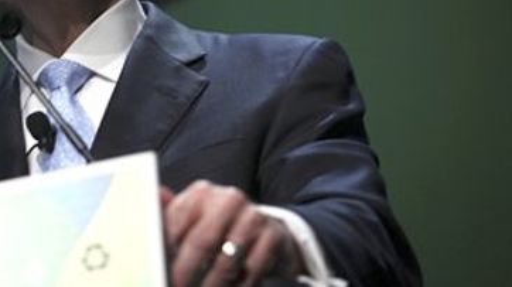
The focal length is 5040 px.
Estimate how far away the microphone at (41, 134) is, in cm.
399.8
